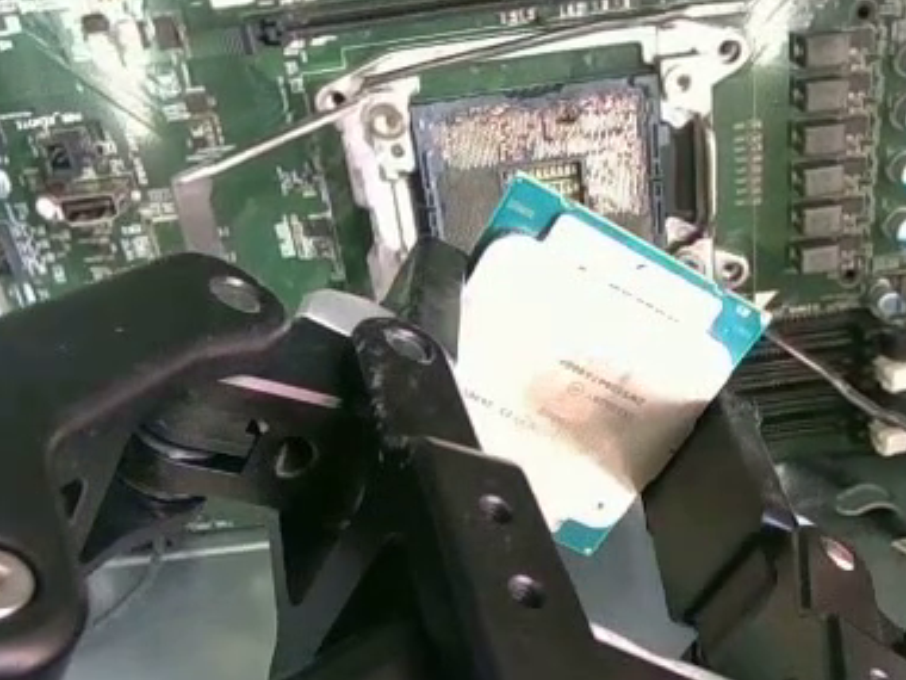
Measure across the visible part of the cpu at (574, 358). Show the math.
Actual size ≈ 4.4 cm
Opposite edges: (467, 276), (681, 441)
Apparent size = √((681 - 467)² + (441 - 276)²) = 270 px
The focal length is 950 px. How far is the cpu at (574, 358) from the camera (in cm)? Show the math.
Distance = focal length · actual size / apparent size = 950 · 4.4 / 270 = 15.5 cm
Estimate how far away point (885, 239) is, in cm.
25.0
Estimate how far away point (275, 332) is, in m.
0.107
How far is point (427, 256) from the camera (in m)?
0.147
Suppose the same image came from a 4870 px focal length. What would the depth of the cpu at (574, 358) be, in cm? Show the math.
Distance = focal length · actual size / apparent size = 4870 · 4.4 / 270 = 79.4 cm
